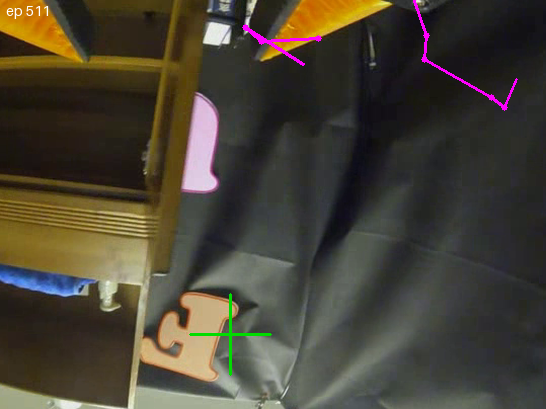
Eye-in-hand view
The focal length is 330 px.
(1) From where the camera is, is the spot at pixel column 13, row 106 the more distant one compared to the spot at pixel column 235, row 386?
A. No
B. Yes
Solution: A.
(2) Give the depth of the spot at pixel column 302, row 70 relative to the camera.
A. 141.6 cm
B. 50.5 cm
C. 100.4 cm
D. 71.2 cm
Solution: D.
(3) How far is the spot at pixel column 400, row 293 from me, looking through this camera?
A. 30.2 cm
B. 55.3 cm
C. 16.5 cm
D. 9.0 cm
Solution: B.
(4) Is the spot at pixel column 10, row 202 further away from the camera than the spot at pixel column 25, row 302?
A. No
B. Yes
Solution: A.
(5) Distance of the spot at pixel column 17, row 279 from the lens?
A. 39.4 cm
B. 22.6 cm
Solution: A.
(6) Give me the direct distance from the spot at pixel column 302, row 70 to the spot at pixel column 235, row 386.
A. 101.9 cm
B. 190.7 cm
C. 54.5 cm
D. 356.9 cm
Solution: A.
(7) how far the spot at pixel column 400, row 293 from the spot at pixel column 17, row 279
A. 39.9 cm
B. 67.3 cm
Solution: B.
